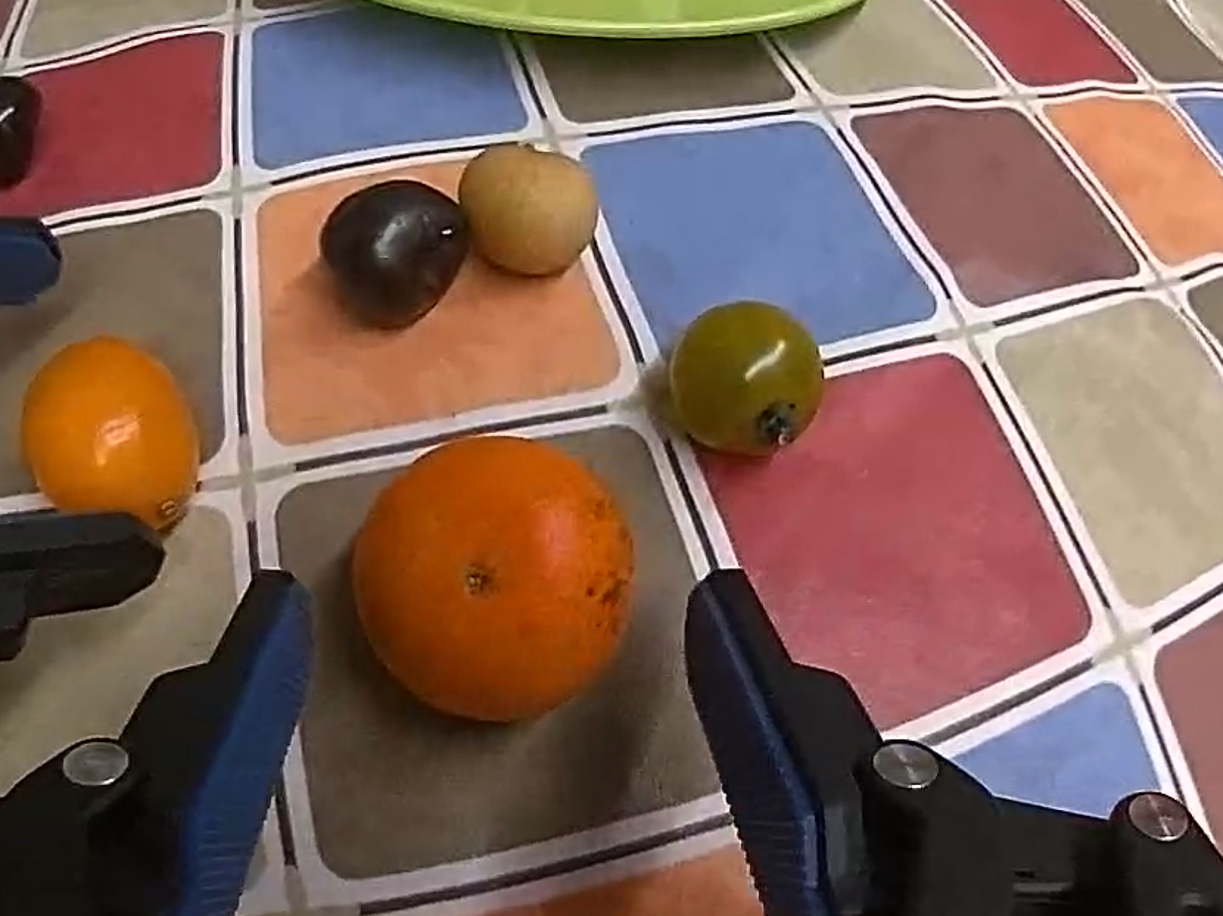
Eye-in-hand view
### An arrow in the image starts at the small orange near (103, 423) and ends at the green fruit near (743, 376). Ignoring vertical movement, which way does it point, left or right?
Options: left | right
right

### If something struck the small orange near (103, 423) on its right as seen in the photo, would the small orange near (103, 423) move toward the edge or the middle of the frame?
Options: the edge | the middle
the edge

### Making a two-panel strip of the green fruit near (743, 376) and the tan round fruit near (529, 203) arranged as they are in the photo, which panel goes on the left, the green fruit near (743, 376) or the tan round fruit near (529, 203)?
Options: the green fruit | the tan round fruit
the tan round fruit

